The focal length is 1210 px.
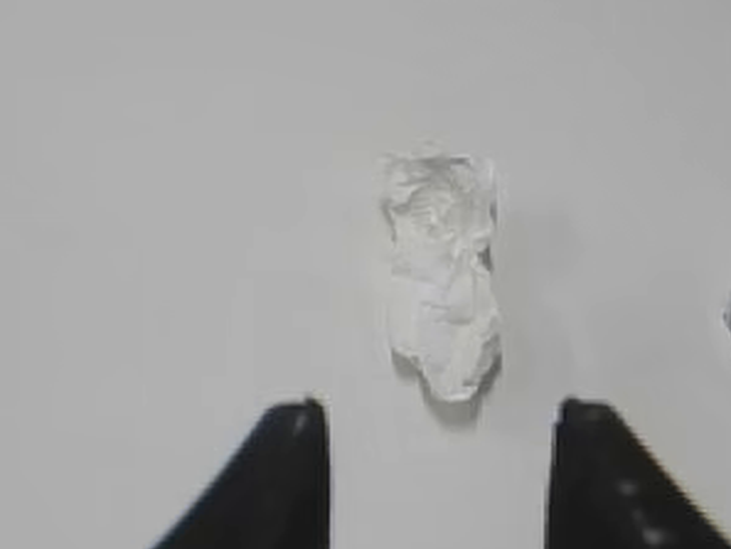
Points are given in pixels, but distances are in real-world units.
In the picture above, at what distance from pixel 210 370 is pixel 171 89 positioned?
134 millimetres

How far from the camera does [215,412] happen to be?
381mm

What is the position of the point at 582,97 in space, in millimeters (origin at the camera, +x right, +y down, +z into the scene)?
(86, -70, 474)

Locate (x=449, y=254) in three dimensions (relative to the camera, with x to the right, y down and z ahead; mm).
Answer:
(27, -6, 394)

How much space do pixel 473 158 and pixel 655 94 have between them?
0.099 meters

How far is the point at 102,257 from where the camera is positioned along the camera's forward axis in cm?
41.9

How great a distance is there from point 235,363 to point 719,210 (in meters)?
0.184

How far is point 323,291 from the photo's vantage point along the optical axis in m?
0.411

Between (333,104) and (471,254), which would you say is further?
(333,104)

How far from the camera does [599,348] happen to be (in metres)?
0.399

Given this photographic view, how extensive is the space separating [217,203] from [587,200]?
134mm

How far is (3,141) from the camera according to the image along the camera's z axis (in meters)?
0.454

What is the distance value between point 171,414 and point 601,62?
0.230m

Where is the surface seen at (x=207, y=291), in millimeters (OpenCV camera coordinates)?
(-53, 6, 410)

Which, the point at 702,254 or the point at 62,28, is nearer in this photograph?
the point at 702,254

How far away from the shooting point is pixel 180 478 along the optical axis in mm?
366

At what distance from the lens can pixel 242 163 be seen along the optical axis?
0.447m

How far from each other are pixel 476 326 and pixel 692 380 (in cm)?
7.4

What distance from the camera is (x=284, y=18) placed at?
0.501m

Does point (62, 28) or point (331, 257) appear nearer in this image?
point (331, 257)

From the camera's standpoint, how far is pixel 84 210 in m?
0.433
